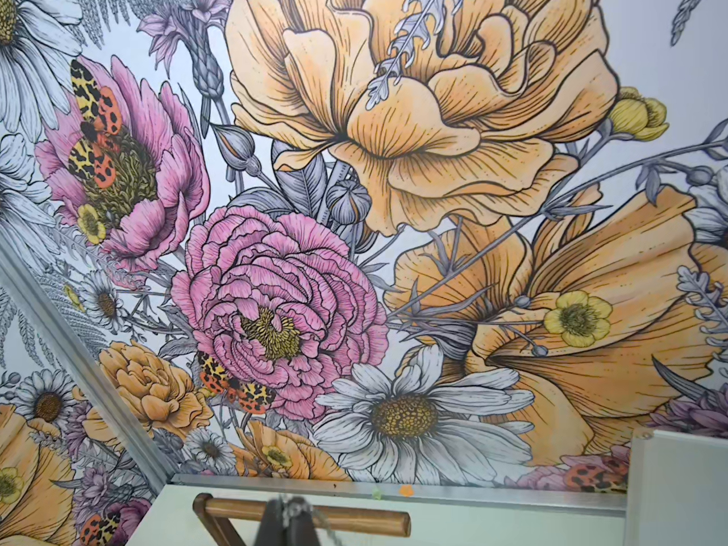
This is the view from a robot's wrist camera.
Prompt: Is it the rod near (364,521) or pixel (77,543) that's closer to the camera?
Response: The rod near (364,521) is nearer.

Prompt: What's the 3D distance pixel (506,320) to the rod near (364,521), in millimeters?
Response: roughly 266 millimeters

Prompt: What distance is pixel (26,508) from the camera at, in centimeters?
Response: 56.9 centimeters.

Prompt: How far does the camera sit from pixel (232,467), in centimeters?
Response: It's roughly 76.0 centimeters from the lens.

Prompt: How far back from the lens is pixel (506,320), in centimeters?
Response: Close to 47.8 centimeters.

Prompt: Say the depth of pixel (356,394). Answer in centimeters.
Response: Its depth is about 58.0 centimeters.

